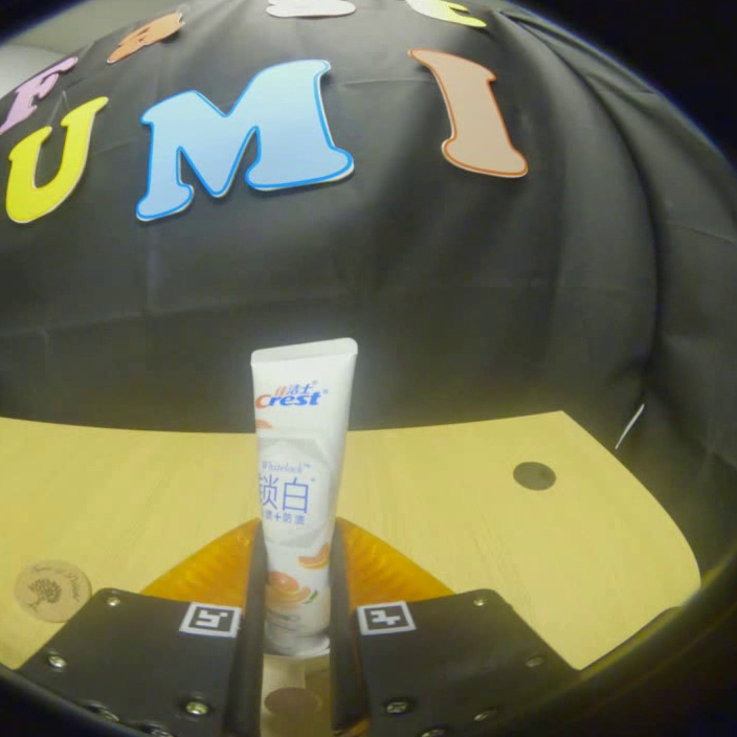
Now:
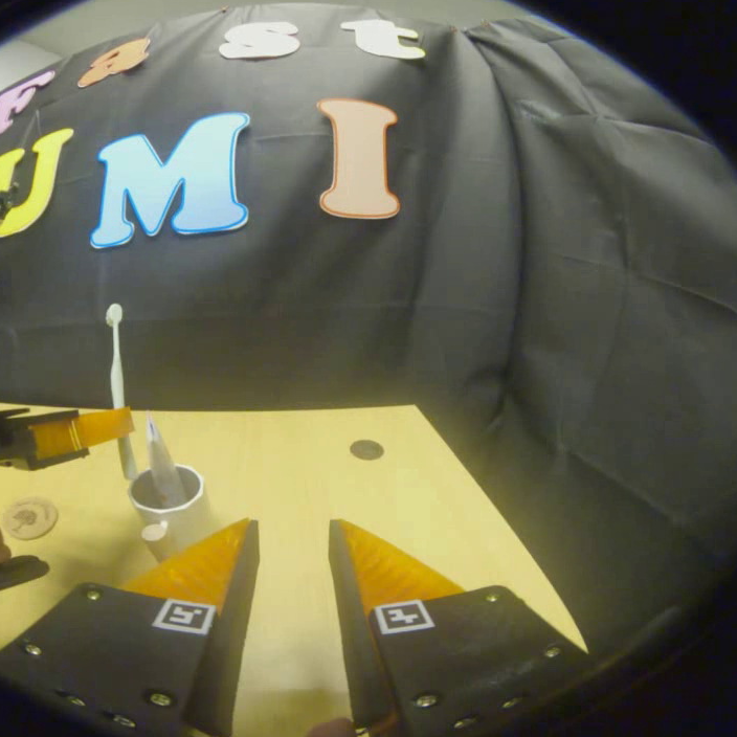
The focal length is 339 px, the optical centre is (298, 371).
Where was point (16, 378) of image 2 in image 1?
[48, 393]
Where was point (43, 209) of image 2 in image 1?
[75, 184]
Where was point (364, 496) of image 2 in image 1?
[546, 542]
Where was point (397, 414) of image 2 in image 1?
[553, 424]
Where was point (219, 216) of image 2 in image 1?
[312, 164]
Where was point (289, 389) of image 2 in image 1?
[416, 398]
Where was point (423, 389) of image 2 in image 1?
[562, 392]
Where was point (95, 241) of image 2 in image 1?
[143, 212]
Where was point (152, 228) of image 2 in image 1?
[219, 187]
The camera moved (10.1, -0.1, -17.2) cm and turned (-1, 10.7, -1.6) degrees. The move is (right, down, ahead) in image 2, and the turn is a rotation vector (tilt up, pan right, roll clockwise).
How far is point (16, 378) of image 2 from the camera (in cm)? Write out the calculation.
Match in image 1: (48, 393)
Lens distortion: too large to triangulate
Depth ≈ 63.5 cm
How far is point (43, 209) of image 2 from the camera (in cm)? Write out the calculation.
Match in image 1: (75, 184)
Lens distortion: too large to triangulate
Depth ≈ 51.4 cm
